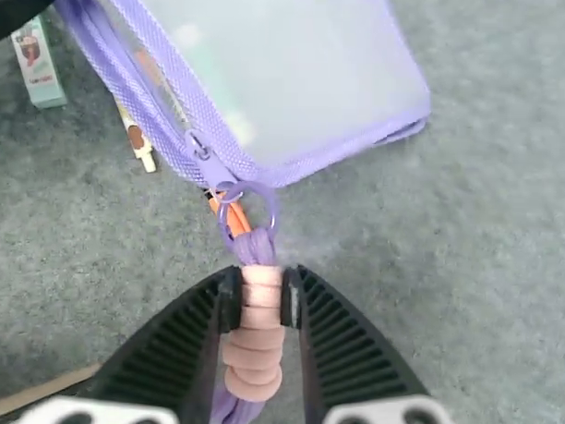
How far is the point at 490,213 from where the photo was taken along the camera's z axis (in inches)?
13.08

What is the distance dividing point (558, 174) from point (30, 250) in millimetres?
402

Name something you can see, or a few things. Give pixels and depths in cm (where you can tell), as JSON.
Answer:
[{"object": "slider", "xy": [203, 158], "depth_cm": 18.5}, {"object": "small pale green block", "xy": [38, 54], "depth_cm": 23.5}, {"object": "pouch wall", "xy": [266, 62]}]

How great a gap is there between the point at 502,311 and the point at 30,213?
33.9 cm

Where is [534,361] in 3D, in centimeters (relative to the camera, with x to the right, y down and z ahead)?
(20.3, 12.1, 33.3)

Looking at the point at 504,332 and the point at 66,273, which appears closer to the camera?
the point at 66,273

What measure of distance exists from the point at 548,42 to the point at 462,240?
0.200m

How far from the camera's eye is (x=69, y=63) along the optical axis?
10.02 inches

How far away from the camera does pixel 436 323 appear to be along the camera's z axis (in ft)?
1.022

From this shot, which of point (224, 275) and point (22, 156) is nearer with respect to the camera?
point (224, 275)

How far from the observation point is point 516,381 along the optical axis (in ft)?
1.073

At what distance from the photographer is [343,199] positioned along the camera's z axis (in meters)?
0.298

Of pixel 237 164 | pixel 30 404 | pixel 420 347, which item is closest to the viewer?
pixel 237 164

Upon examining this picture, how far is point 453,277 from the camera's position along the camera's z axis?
0.318 m

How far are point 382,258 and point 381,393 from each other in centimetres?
22.7

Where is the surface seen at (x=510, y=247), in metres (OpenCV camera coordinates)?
(0.185, 0.028, 0.335)

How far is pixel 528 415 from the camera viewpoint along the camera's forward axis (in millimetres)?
327

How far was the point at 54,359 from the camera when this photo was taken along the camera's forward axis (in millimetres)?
242
